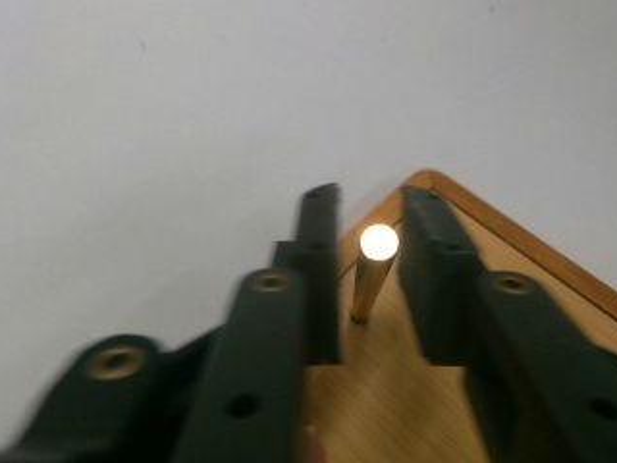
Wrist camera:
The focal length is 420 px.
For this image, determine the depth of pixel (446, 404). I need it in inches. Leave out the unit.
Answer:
4.5
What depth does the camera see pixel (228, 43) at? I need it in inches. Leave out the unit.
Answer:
8.6
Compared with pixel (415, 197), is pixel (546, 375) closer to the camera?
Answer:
Yes
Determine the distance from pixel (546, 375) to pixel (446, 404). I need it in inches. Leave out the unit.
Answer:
2.7
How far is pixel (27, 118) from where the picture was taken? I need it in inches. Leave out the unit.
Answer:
7.2
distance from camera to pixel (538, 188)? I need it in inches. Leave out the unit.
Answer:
6.8
